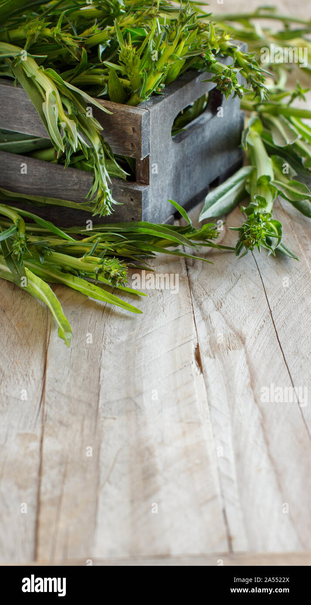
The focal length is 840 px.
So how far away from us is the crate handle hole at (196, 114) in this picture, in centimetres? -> 92.0 cm
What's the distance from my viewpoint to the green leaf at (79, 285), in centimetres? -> 79.3 cm
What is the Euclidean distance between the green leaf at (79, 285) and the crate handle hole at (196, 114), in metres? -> 0.257 m
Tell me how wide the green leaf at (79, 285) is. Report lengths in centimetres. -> 1.1 cm
